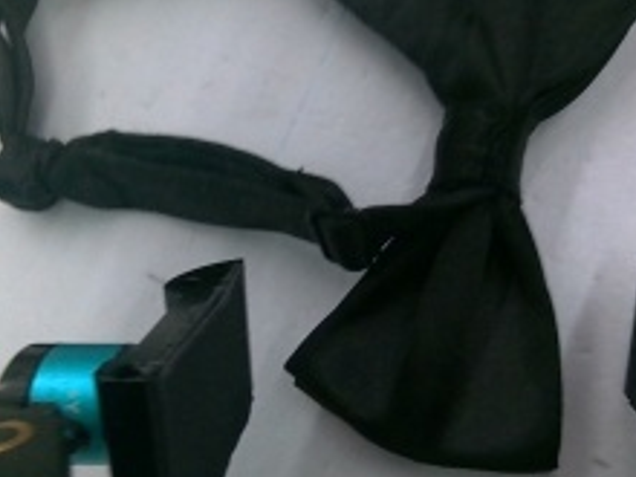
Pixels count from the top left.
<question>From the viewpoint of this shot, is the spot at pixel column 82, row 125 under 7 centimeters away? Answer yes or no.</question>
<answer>No</answer>
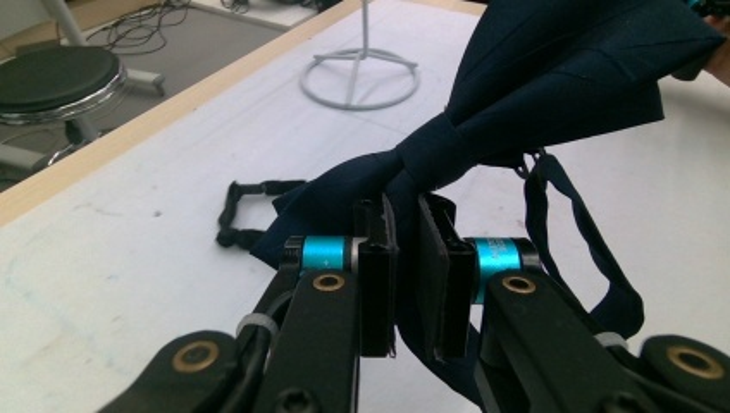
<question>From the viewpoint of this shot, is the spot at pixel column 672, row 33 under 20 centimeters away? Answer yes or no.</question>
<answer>Yes</answer>
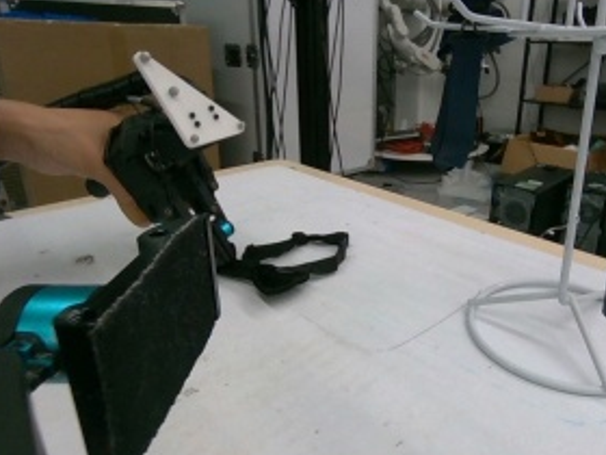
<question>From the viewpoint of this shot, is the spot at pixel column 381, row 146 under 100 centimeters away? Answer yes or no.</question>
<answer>No</answer>
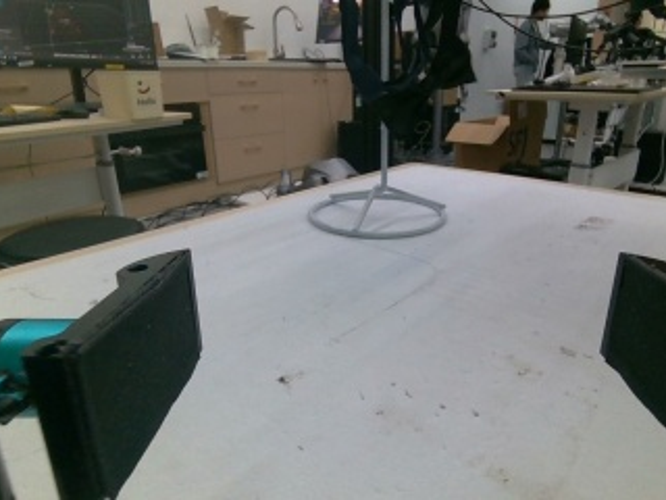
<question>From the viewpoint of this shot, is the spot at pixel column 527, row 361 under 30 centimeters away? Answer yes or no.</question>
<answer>Yes</answer>
